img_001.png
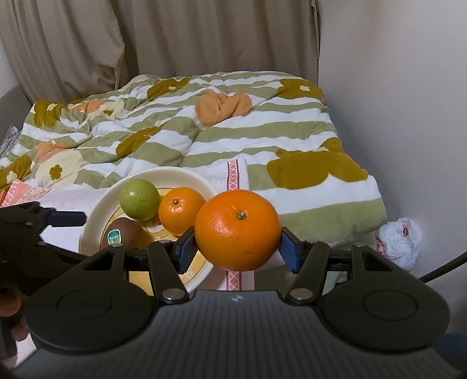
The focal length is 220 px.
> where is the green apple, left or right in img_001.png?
left
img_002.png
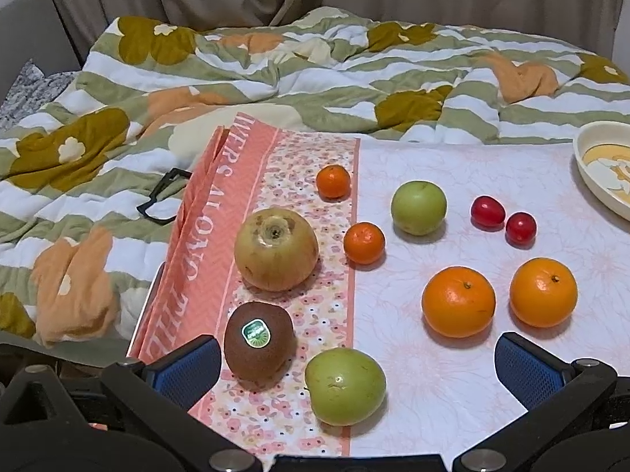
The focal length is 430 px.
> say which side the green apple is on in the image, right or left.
right
